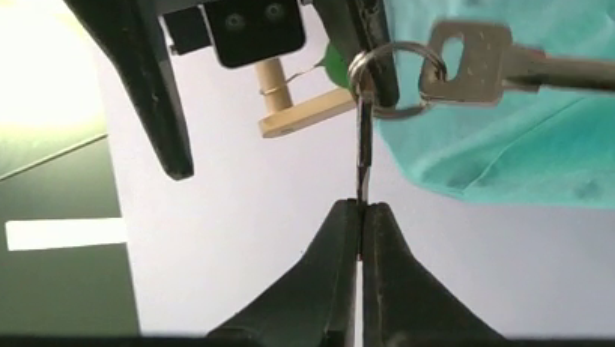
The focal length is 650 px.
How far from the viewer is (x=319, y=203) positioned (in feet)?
2.530

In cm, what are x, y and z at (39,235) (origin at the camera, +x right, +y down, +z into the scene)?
(-56.7, 12.9, 145.8)

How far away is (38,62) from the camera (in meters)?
1.477

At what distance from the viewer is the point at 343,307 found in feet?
0.286

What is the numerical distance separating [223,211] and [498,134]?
45.3cm

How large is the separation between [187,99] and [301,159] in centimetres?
19.0

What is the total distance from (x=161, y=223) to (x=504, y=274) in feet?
1.484

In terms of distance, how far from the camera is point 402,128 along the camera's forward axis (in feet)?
1.700

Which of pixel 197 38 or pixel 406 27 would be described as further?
pixel 406 27

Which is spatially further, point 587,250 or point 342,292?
point 587,250

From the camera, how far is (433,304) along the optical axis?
0.284 ft

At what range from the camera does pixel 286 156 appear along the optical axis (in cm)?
79.3

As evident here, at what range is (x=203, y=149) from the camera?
85.1 centimetres

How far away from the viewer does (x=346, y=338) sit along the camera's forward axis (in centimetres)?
7.7

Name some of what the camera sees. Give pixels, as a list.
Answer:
- ring [391,77]
- bare all-silver key [361,164]

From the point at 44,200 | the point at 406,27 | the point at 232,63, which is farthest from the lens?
the point at 44,200

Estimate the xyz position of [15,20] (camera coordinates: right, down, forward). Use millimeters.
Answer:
(-659, -351, 1518)

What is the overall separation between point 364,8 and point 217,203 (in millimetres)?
710
